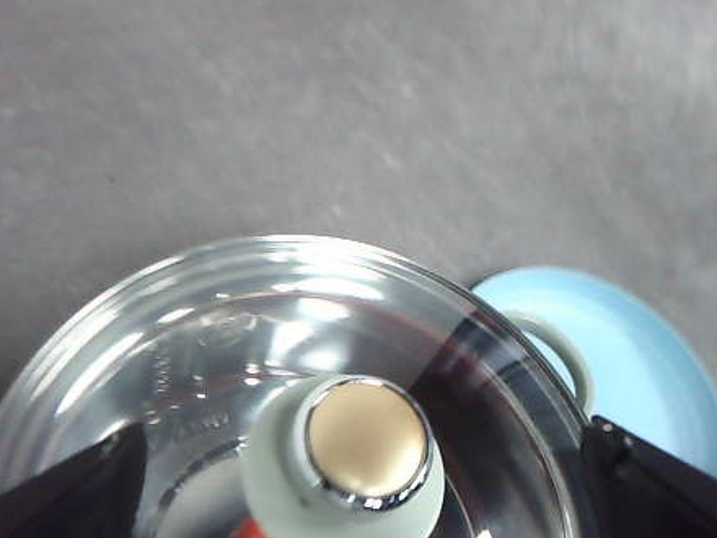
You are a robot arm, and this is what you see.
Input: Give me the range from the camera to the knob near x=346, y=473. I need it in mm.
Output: 221
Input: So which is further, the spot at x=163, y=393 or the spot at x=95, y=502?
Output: spot at x=163, y=393
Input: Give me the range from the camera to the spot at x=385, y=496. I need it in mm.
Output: 220
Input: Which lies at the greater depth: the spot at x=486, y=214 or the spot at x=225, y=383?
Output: spot at x=486, y=214
